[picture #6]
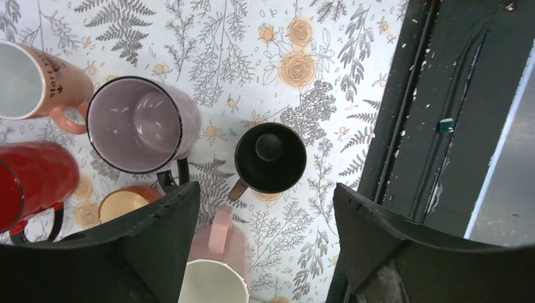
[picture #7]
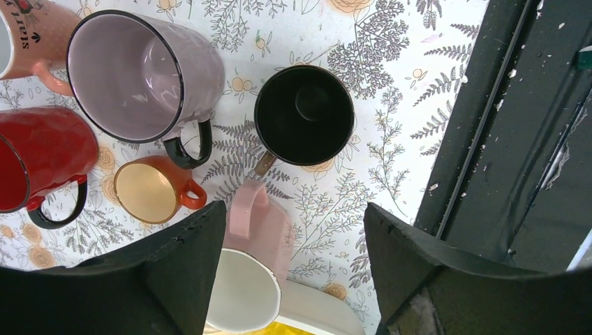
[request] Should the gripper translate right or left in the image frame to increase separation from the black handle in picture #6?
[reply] right
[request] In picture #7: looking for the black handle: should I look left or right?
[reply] left
